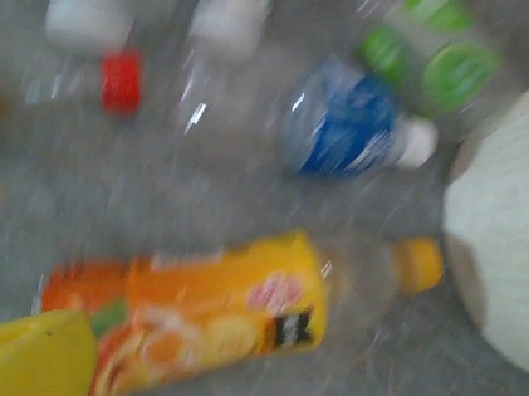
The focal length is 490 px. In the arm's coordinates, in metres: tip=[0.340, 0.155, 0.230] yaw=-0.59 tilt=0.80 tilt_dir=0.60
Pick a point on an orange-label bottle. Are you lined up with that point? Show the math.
Orange-label bottle: pixel (201, 317)
Going straight down, the gripper lands at: (224, 306)
Gap right in the picture ~ -0.010 m
Gap up in the picture ~ -0.004 m
Picture right, in the arm's axes = (cos(yaw), sin(yaw)) = (cos(-0.59), sin(-0.59)) = (0.831, -0.556)
Picture up, in the arm's axes = (-sin(yaw), cos(yaw)) = (0.556, 0.831)
Move = gap right * picture right + gap up * picture up = -0.010 * (0.831, -0.556) + (-0.004) * (0.556, 0.831) = (-0.011, 0.002) m
New position = tip + move = (0.340, 0.155) + (-0.011, 0.002) = (0.329, 0.157) m
Distance to move = sqrt((-0.011)**2 + 0.002**2) = 0.011 m
Lined up (within 0.02 m)? 0.011 < 0.02, so yes
